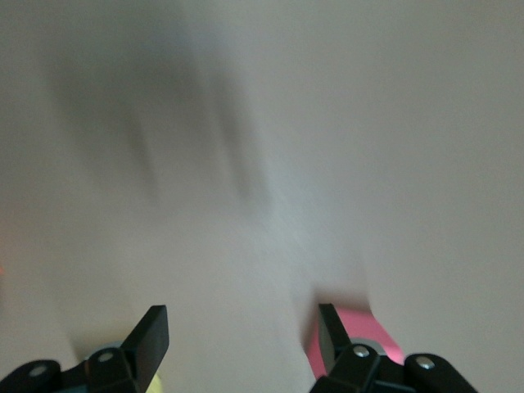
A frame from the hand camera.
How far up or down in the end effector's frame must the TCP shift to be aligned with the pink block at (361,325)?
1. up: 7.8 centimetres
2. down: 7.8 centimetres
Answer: 2
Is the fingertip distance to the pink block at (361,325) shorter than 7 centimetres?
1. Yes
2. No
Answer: 2
